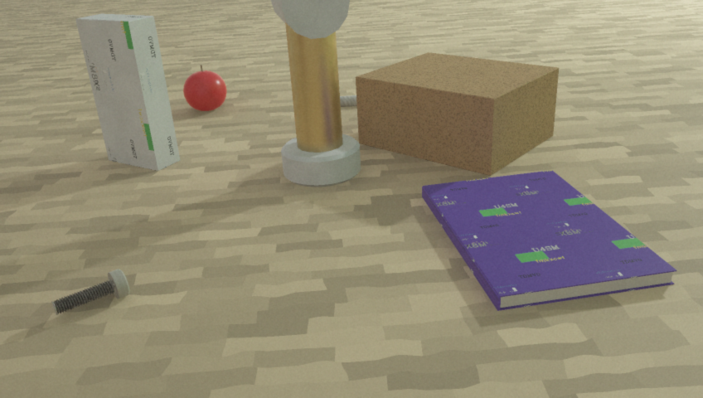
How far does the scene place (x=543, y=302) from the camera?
46.5 centimetres

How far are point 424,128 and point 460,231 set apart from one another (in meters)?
0.209

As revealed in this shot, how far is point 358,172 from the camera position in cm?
70.5

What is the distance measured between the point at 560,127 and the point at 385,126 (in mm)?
240

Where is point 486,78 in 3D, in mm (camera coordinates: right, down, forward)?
(157, -141, 725)

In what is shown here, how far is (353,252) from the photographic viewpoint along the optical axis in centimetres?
55.0

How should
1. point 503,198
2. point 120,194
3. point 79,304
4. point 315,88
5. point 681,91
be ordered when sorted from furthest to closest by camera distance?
point 681,91
point 120,194
point 315,88
point 503,198
point 79,304

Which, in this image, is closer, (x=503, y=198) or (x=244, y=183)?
(x=503, y=198)

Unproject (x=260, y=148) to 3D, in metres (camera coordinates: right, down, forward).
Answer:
(-0.118, -0.065, 0.807)

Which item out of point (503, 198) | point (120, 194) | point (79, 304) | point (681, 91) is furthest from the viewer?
point (681, 91)

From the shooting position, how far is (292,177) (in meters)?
0.691

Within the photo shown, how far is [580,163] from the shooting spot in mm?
704

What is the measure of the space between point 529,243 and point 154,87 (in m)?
0.463

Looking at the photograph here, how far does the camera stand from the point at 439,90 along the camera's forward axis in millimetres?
691

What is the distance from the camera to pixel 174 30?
67.43 inches

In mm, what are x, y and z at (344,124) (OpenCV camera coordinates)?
(-10, -105, 878)

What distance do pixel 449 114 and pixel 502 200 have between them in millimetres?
138

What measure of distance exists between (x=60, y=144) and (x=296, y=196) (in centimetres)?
40.8

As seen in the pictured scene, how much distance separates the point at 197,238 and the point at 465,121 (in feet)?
1.022

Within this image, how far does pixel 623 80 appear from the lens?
1004mm

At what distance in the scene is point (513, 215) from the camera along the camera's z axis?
0.569 meters

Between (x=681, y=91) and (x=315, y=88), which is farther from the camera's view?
(x=681, y=91)

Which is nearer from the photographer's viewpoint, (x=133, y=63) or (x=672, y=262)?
(x=672, y=262)
